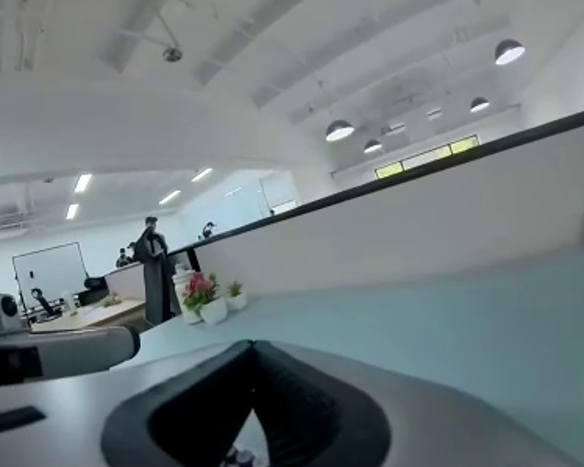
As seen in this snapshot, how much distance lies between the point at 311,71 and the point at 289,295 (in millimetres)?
4443

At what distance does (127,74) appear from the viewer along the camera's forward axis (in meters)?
2.202

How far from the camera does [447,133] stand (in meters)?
5.067

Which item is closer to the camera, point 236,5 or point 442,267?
point 442,267

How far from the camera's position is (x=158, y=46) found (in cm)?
211.2

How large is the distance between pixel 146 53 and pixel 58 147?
1.594 metres

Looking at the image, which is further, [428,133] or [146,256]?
[428,133]

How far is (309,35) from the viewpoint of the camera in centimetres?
309.6

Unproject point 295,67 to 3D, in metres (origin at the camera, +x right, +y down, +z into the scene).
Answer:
(0.153, -3.101, 3.854)

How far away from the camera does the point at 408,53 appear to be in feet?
12.837

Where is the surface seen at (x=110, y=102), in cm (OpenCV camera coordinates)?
(-210.9, -155.9, 203.1)

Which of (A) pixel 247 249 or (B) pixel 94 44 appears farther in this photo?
(B) pixel 94 44

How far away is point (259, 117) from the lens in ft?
14.652

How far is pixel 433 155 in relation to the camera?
537.3 centimetres

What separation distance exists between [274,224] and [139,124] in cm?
275.4

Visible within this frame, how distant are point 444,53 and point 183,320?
6485 millimetres

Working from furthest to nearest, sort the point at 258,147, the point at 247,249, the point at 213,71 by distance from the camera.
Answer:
the point at 258,147 → the point at 213,71 → the point at 247,249

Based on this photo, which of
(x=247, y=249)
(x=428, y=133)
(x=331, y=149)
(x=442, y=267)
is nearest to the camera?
(x=442, y=267)

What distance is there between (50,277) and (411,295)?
425.6cm

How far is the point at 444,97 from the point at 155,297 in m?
6.753

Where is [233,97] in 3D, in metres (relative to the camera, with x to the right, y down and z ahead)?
(-1.047, -2.561, 3.907)

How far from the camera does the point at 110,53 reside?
189.9 cm

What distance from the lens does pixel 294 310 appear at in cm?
61.8
